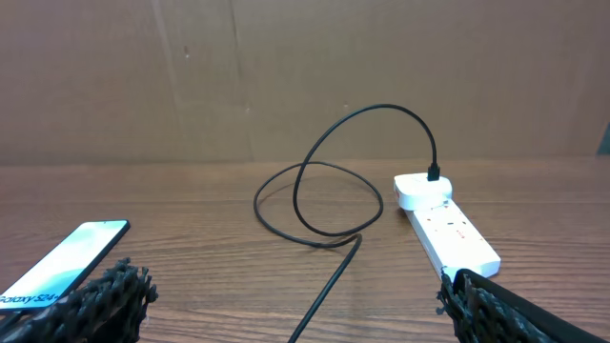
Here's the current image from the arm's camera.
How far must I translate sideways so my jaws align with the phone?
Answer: Something like 290 millimetres to the left.
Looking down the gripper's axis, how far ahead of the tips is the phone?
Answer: Close to 211 millimetres.
